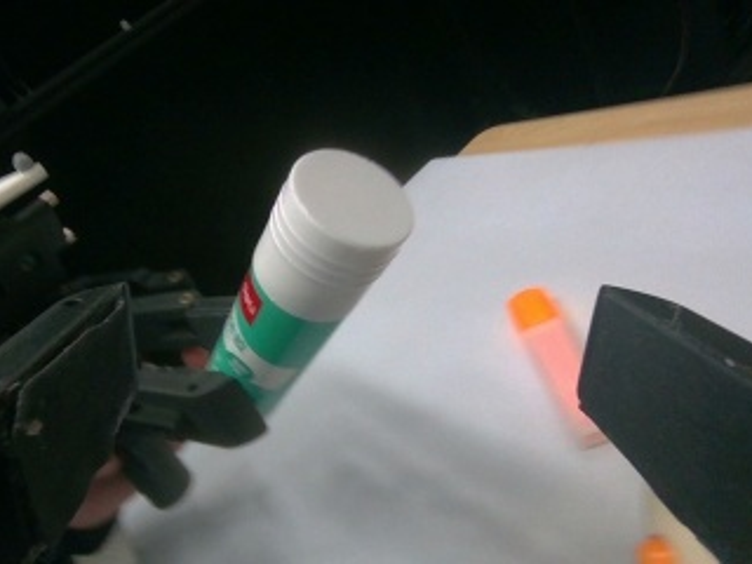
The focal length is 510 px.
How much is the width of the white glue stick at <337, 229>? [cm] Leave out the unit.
2.3
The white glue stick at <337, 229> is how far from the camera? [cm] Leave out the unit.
9.0
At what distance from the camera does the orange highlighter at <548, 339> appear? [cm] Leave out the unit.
29.4
